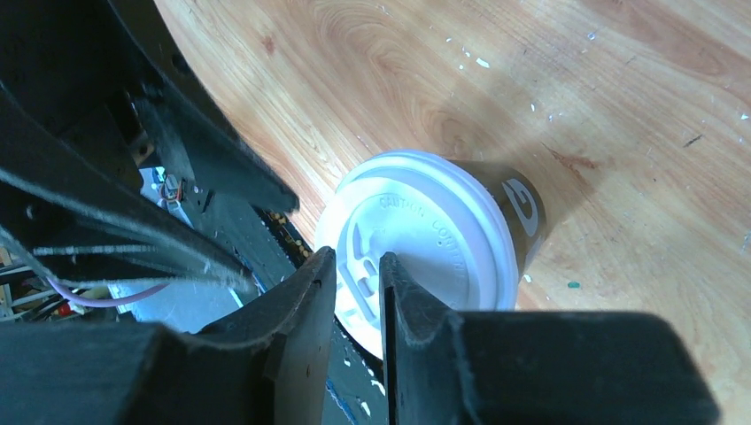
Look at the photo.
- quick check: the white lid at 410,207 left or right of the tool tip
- Right
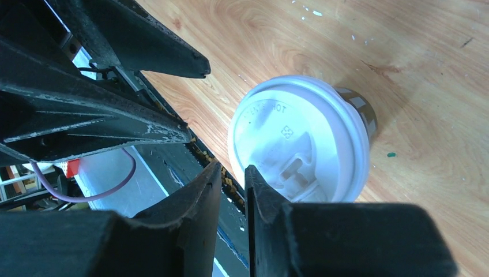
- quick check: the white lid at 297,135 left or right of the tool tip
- Right
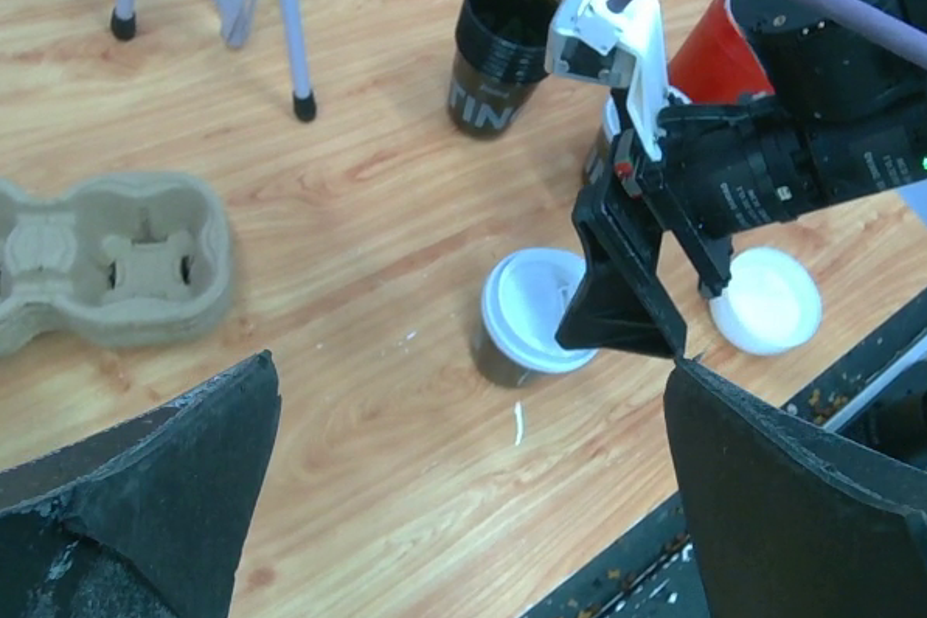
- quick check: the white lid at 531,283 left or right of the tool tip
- Right
